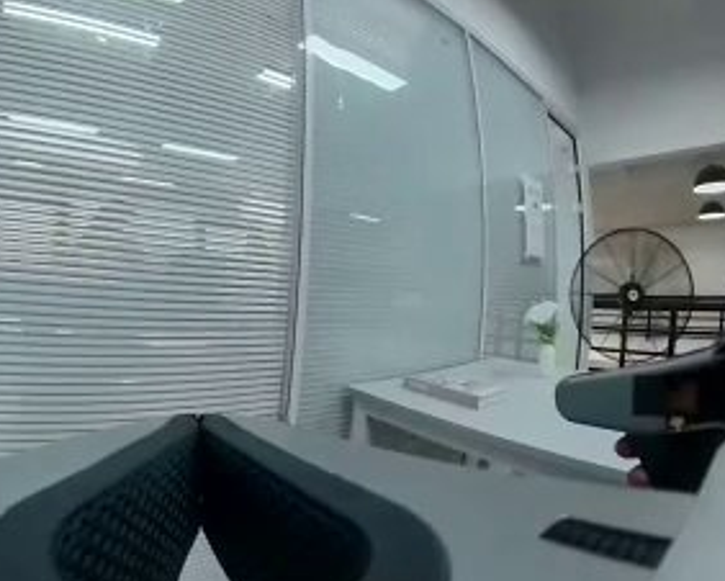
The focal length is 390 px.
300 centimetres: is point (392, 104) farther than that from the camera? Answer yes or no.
No
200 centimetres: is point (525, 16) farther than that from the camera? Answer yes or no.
Yes
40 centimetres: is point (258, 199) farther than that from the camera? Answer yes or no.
Yes
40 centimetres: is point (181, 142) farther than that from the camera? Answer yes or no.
Yes
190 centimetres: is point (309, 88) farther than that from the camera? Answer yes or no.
No
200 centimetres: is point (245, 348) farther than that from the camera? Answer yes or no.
No
